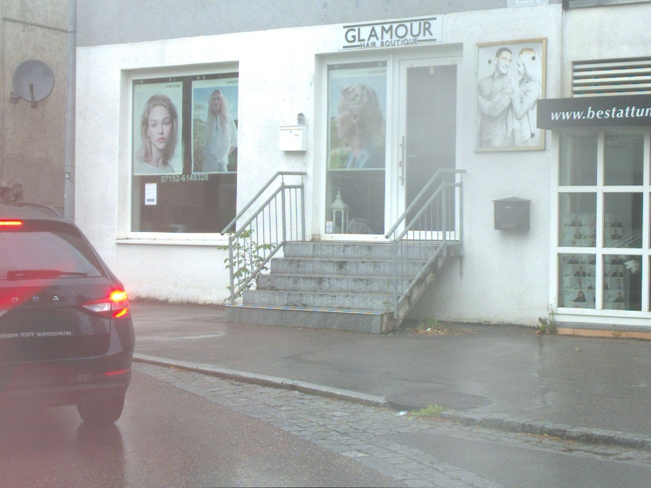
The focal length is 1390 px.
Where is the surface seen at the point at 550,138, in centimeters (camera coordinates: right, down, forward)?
(255, -120, 1586)

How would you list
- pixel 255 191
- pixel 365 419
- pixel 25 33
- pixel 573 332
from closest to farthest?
1. pixel 365 419
2. pixel 573 332
3. pixel 255 191
4. pixel 25 33

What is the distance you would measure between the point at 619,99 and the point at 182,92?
6469 mm

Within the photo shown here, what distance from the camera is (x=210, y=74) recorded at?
19.0 meters

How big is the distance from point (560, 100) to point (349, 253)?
3.08 meters

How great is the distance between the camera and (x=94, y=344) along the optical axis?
836 cm

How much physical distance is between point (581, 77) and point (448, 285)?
287cm

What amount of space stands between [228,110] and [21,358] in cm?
1099

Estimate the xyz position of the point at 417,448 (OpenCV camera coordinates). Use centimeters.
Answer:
(58, 128, 878)

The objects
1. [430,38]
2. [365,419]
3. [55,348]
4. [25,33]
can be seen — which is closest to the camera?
[55,348]

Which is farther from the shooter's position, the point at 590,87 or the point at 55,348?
the point at 590,87

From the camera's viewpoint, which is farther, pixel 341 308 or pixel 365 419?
pixel 341 308

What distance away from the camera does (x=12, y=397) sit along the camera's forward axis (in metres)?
8.10

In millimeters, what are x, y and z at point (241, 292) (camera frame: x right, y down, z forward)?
(-1108, 641, 18422)

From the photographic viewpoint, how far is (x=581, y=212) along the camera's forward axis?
15.6 metres

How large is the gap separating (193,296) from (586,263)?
229 inches

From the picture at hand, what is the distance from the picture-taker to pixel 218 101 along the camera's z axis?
18999mm

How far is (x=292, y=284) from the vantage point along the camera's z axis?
1651 centimetres

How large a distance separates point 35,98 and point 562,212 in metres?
10.0

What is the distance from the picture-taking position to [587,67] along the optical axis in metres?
15.8

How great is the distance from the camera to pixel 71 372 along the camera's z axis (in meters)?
8.18

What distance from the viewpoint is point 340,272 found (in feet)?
54.0
